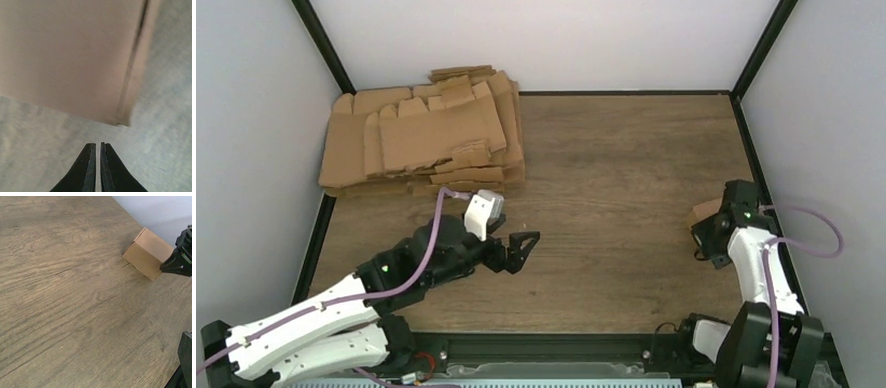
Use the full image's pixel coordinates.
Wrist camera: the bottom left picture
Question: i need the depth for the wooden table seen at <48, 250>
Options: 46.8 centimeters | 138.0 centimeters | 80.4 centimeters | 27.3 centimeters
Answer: 46.8 centimeters

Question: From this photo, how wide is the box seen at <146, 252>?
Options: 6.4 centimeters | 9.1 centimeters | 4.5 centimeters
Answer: 9.1 centimeters

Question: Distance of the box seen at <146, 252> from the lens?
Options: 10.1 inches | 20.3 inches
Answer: 20.3 inches

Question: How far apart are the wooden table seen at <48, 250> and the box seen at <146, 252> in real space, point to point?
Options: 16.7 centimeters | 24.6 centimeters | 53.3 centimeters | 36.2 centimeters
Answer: 24.6 centimeters

